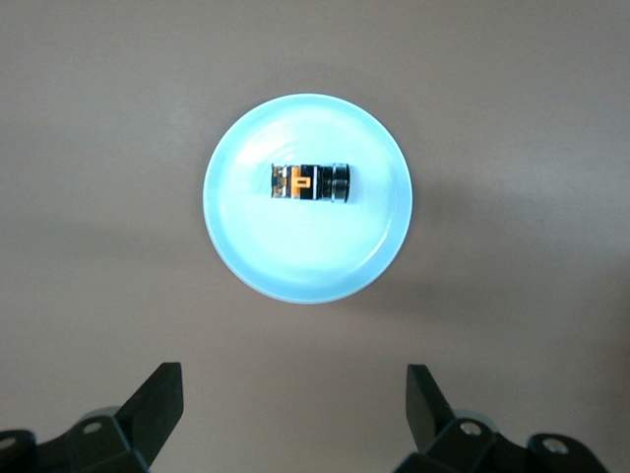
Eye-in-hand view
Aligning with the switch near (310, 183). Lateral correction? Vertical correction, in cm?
right by 0.4 cm; up by 9.6 cm
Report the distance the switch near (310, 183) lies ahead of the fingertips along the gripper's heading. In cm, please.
16.3 cm
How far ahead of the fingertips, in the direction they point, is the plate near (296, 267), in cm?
19.9 cm
